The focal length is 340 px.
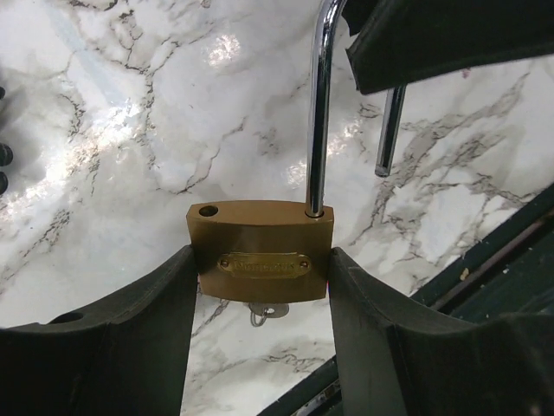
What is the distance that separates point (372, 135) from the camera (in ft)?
0.652

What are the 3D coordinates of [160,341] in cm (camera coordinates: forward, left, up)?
(9.4, 3.3, -3.6)

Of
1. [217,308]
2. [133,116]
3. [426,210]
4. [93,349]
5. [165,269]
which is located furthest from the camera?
[426,210]

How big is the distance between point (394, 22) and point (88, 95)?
0.142m

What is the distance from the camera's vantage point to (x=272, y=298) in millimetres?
142

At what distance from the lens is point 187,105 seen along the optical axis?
170mm

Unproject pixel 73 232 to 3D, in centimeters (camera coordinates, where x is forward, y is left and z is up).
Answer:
(17.0, 10.4, -1.0)

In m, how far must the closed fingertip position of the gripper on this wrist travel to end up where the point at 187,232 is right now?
0.057

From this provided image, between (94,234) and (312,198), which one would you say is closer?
(312,198)

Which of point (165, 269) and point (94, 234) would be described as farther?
point (94, 234)

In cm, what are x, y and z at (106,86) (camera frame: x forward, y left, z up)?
(15.9, 8.2, 6.0)

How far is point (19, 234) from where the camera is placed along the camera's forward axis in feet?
0.538

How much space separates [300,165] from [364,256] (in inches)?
2.87

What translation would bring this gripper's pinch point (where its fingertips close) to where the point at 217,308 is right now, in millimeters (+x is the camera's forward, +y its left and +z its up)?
(50, 30, -38)

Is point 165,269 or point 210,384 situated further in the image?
point 210,384

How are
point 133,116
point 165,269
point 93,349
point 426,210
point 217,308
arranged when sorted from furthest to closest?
1. point 426,210
2. point 217,308
3. point 133,116
4. point 165,269
5. point 93,349

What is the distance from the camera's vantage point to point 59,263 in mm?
172

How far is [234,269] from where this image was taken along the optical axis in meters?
0.135

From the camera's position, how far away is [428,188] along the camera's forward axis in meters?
0.217

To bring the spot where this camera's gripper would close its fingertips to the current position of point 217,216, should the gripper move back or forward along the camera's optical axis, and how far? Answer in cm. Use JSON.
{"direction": "back", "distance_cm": 2.0}

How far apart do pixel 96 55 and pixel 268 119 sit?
0.283ft

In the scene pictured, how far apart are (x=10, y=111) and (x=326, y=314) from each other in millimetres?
200

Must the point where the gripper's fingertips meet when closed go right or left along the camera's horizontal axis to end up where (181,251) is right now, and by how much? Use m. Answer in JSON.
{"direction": "left", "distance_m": 0.033}

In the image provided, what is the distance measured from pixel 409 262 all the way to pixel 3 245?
0.231 m

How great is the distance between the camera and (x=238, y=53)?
0.559 ft

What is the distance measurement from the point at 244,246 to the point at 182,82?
9.3cm

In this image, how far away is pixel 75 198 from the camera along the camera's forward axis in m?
0.167
